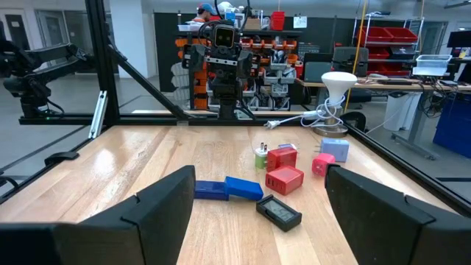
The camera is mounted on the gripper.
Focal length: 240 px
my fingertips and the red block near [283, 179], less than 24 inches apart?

yes

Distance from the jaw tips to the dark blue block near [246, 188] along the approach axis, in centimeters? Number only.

23.3

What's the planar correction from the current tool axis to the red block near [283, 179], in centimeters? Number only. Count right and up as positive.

7.0, -16.0

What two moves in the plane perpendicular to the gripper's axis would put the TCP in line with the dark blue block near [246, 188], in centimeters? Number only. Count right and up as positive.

0.5, -16.1

